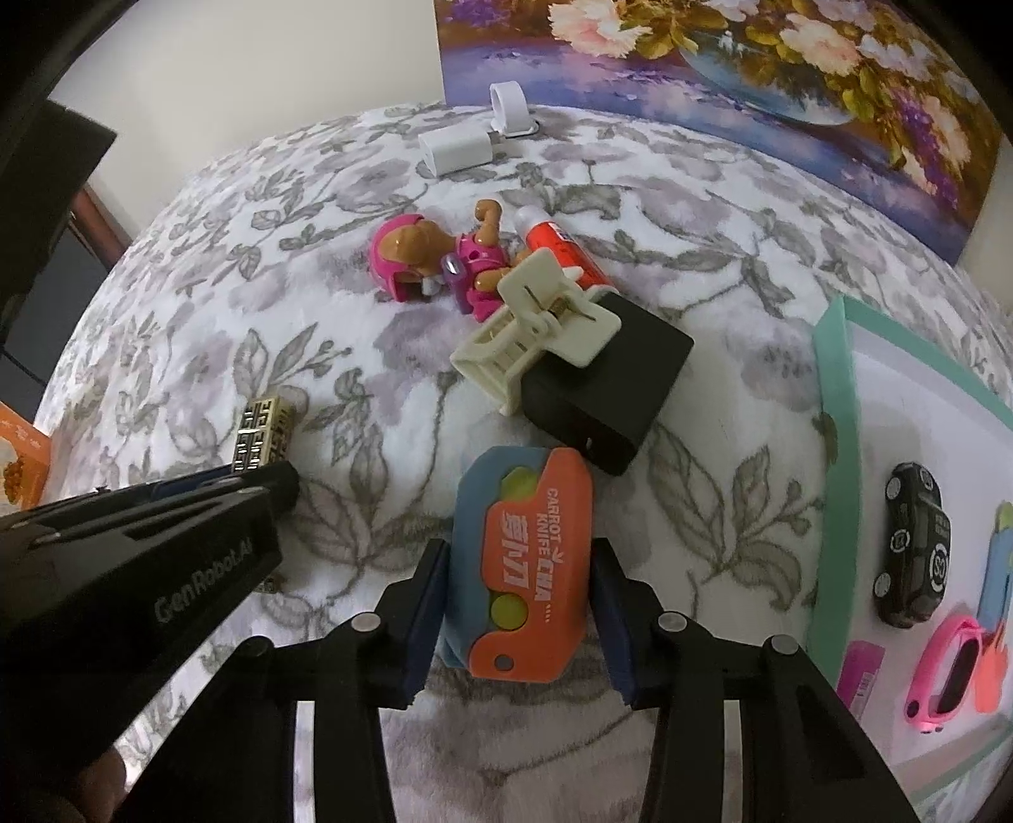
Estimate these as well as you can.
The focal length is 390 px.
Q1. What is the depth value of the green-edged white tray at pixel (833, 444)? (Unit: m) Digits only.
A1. 0.118

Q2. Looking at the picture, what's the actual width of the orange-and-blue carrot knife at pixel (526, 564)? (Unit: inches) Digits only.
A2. 1.5

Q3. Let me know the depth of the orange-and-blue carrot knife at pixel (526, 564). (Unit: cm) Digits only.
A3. 10.2

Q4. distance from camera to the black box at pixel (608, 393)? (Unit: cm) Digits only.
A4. 11.3

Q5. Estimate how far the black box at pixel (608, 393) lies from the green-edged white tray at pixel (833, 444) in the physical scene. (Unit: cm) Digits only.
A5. 10.2

